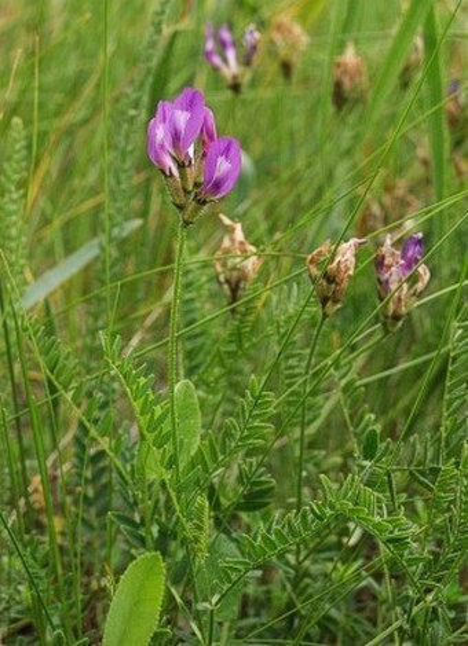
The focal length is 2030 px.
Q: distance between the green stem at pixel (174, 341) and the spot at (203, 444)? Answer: 48 millimetres.
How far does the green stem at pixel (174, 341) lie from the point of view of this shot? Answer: 478 millimetres.
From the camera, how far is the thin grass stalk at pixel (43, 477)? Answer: 528 millimetres.
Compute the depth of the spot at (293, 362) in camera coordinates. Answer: 599 millimetres.
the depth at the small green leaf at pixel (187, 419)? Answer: 526 millimetres.
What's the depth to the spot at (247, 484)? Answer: 534 millimetres.
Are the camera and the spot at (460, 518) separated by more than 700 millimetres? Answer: No.
